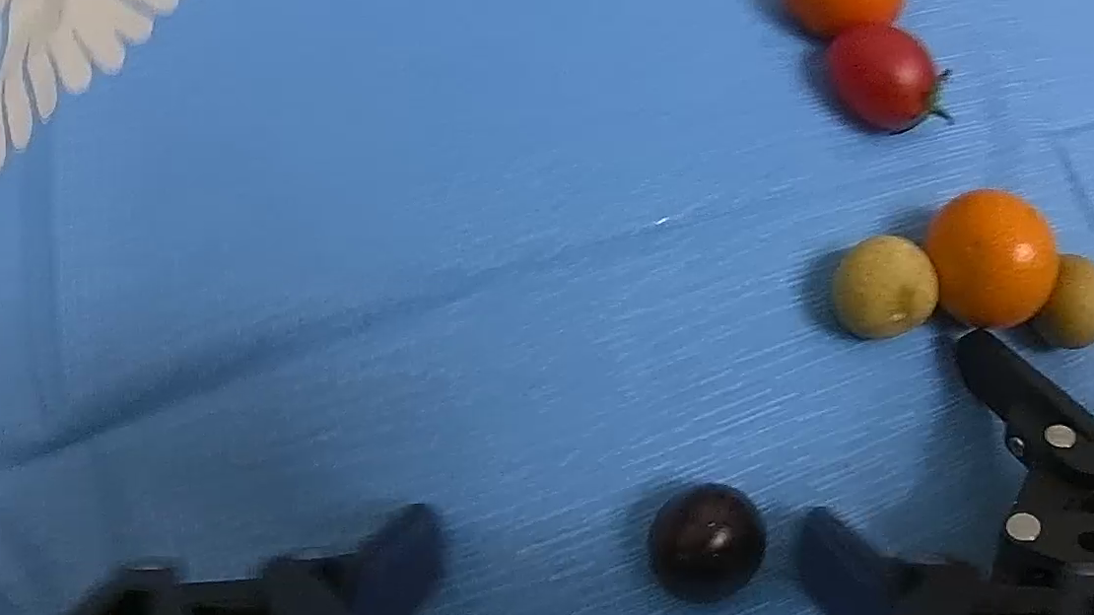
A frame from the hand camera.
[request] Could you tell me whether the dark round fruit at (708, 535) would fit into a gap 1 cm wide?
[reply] no
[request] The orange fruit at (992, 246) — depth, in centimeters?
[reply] ~16.3 cm
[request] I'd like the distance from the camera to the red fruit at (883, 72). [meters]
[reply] ~0.186 m
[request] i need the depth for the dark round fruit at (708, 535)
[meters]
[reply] ~0.142 m
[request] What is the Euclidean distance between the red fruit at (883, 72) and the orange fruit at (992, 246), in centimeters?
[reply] ~6.0 cm
